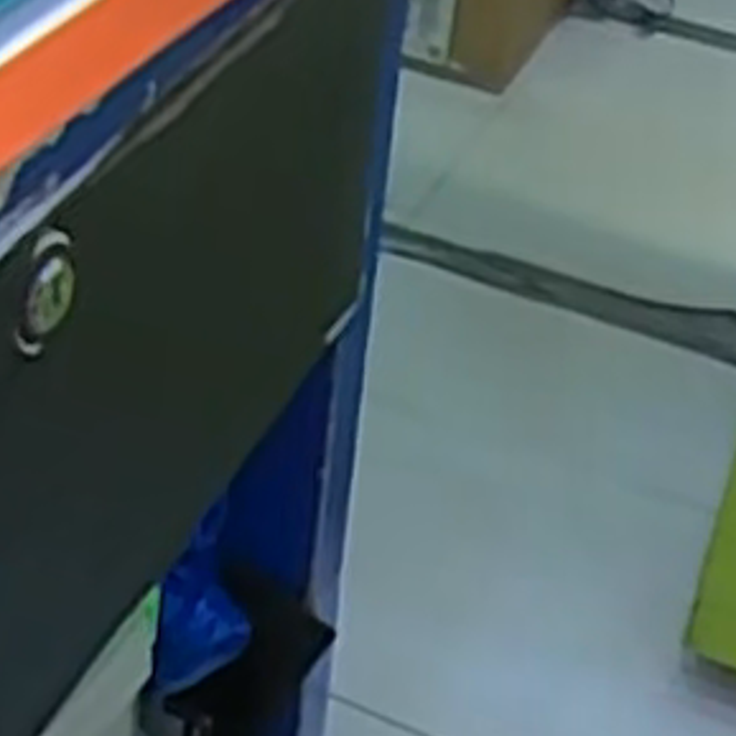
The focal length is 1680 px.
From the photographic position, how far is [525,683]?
4.242 ft

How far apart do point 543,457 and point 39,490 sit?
3.369ft

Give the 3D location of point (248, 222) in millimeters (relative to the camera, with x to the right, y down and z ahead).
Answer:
(-43, -52, 597)

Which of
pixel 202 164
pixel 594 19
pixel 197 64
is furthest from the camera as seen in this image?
pixel 594 19

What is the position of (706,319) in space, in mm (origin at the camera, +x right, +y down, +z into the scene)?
(330, -48, 1670)

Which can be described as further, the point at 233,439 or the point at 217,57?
the point at 233,439

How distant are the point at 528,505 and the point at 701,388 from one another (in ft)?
0.81

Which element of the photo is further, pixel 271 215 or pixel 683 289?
pixel 683 289

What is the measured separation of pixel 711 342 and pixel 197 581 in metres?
0.98

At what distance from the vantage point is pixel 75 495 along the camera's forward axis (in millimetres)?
536

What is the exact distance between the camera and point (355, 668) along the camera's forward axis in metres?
1.29

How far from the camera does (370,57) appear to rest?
0.61 metres

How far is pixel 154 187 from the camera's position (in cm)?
52.8

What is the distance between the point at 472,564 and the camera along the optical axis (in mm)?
1397

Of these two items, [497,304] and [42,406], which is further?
[497,304]

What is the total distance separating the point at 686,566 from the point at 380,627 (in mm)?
258

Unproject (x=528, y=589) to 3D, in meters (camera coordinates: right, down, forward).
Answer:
(0.128, 0.178, 1.378)

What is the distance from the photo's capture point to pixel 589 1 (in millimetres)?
2206

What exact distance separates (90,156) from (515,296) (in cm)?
128.1

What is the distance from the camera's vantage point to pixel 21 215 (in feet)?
1.35

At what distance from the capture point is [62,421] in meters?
0.53

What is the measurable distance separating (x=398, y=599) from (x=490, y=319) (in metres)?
0.40

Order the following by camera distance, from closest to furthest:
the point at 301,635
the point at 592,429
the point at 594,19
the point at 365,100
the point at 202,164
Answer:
the point at 202,164
the point at 365,100
the point at 301,635
the point at 592,429
the point at 594,19
